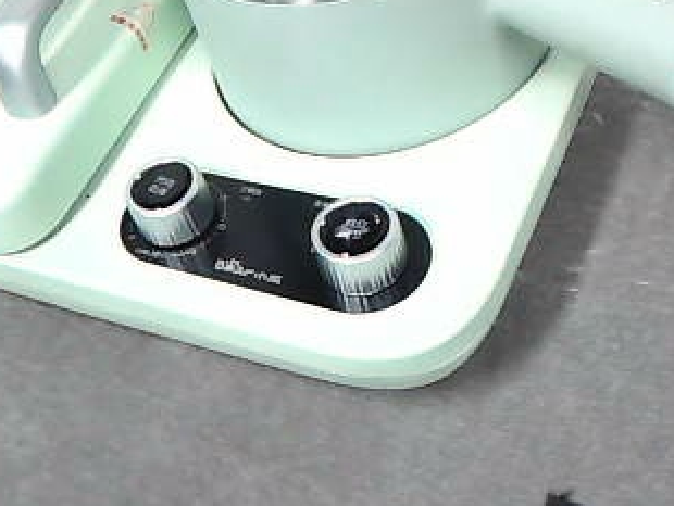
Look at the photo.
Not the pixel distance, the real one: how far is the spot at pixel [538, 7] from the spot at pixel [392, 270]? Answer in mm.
104 mm
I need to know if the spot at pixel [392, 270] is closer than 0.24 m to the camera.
No
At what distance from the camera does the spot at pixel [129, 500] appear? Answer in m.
0.393 m
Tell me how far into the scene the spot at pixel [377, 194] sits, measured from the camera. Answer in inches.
15.6 in
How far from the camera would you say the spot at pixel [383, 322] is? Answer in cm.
36.0 cm
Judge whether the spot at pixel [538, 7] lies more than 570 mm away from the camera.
No
